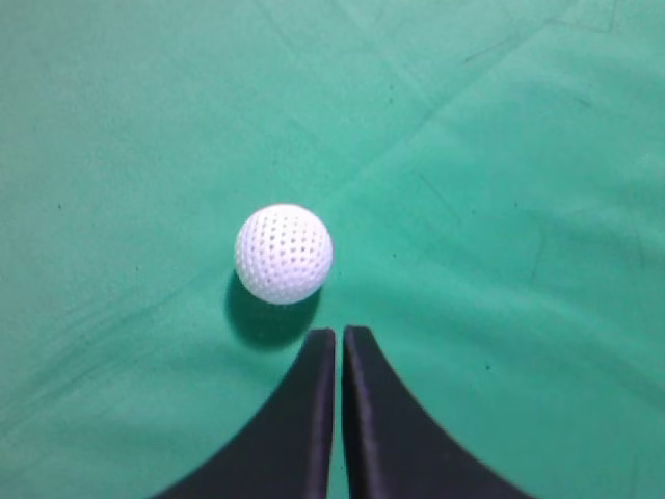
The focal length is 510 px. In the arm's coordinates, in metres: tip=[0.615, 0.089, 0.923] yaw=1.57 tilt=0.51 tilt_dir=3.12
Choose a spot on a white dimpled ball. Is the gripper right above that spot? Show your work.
White dimpled ball: pixel (283, 243)
Going straight down, the gripper lands at: (335, 336)
Error right in the picture ≈ -0.021 m
Error up in the picture ≈ 0.037 m
Picture right, in the arm's axes = (cos(yaw), sin(yaw)) = (cos(1.57), sin(1.57)) = (0.001, 1.000)
Picture up, in the arm's axes = (-sin(yaw), cos(yaw)) = (-1.000, 0.001)
Move = error right × picture right + error up × picture up = -0.021 × (0.001, 1.000) + 0.037 × (-1.000, 0.001) = (-0.037, -0.021) m
Goal = tip + move = (0.615, 0.089) + (-0.037, -0.021) = (0.578, 0.068) m
Length of the move = √((-0.037)² + (-0.021)²) = 0.043 m
Lined up (within 0.02 m)? 0.043 ≥ 0.02, so no
